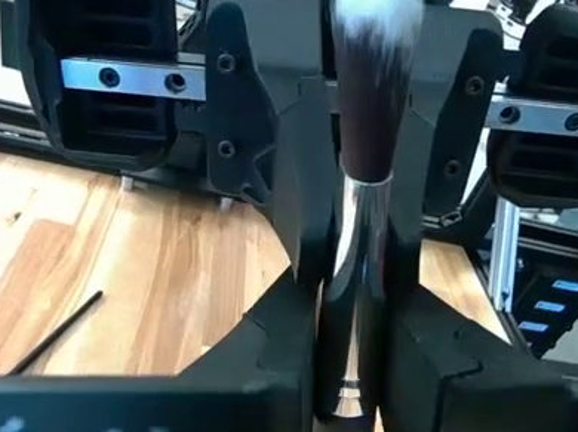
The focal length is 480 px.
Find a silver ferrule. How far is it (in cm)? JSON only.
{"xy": [351, 326], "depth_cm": 8.3}
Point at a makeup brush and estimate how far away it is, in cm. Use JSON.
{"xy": [378, 0], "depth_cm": 6.6}
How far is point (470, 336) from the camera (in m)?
0.07
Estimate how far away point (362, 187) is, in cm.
7.8
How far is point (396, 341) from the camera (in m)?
0.08
